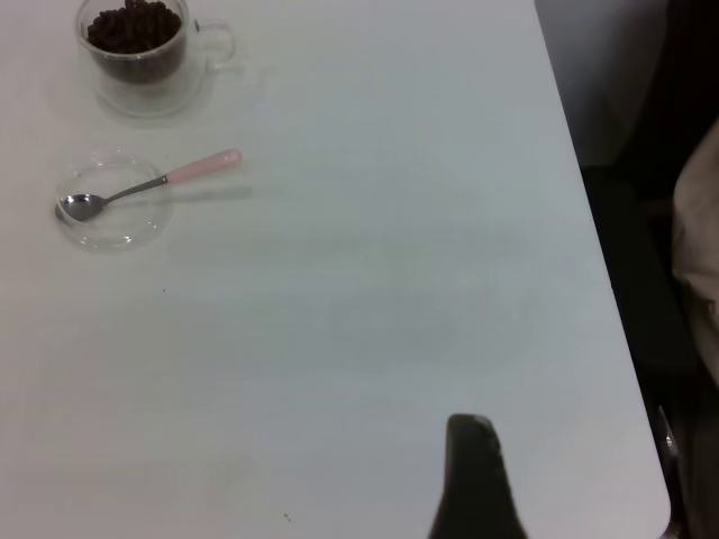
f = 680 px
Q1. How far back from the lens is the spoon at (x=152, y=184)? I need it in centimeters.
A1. 55.7

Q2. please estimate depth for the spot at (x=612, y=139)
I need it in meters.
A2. 1.073

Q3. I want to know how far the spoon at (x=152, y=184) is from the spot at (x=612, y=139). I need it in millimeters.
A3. 779

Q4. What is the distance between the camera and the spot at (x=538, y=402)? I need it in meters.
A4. 0.481

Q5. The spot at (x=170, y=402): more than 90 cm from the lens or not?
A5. No

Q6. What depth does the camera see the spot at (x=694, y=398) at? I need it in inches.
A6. 28.8

